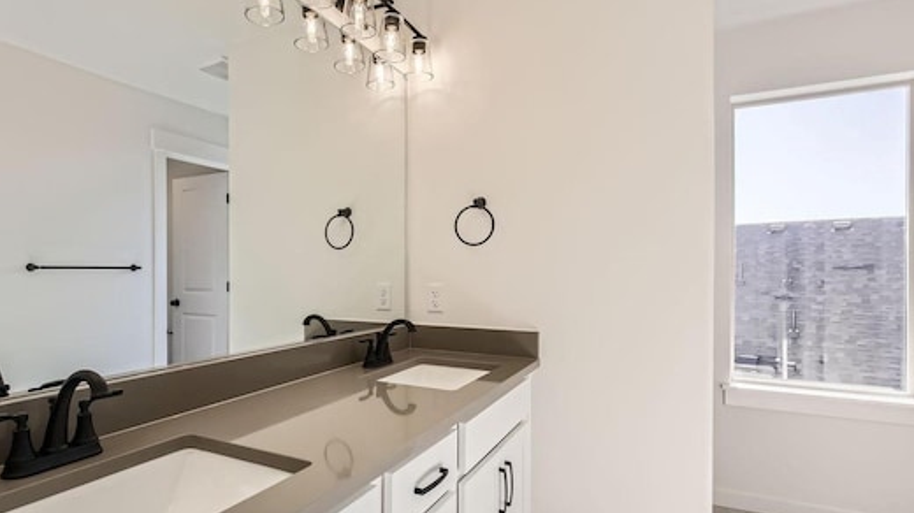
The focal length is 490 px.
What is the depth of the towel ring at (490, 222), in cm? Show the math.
Endpoints: (475, 197), (475, 247)
True span: about 20.7 cm
Span in the image = 247 - 197 = 50 px
Depth = focal length * true span / span in the image = 490 * 20.7 / 50 = 202.9 cm
